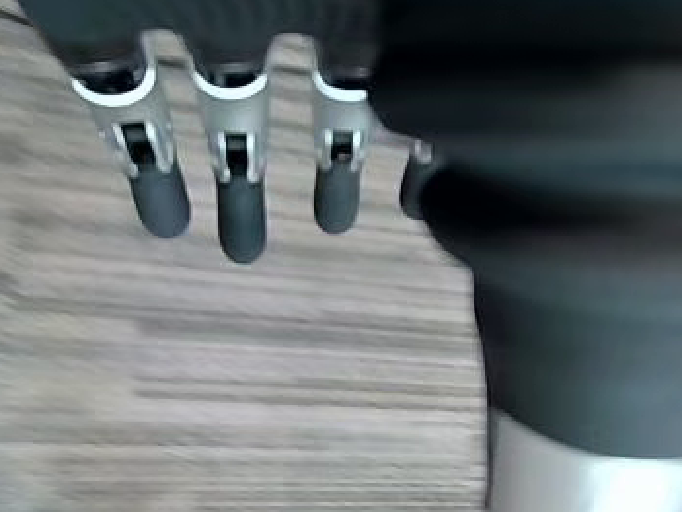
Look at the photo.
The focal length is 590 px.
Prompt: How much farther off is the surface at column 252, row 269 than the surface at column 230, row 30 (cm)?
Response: 52.9 centimeters

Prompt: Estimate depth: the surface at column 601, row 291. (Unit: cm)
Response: 6.1 centimeters

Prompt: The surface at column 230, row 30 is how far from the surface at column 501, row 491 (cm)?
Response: 7.6 centimeters

